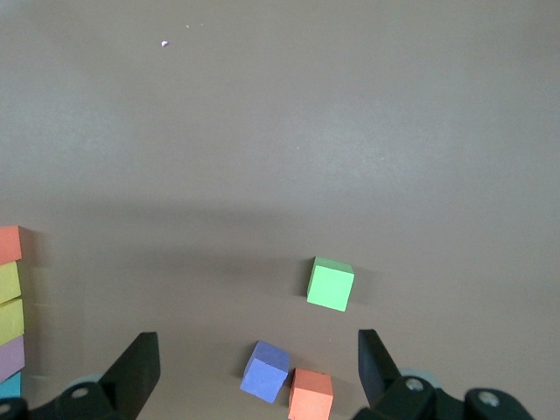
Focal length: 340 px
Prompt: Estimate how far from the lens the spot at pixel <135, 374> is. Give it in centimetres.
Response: Approximately 12.4 cm.

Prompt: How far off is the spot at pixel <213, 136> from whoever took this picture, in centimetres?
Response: Approximately 54.9 cm.

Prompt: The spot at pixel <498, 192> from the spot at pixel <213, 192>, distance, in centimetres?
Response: Approximately 46.2 cm.

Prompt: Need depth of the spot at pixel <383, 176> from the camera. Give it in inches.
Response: Approximately 21.5 in.

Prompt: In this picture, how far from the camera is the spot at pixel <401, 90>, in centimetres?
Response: Approximately 53.0 cm.

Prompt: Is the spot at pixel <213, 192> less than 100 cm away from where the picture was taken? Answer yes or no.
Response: Yes.

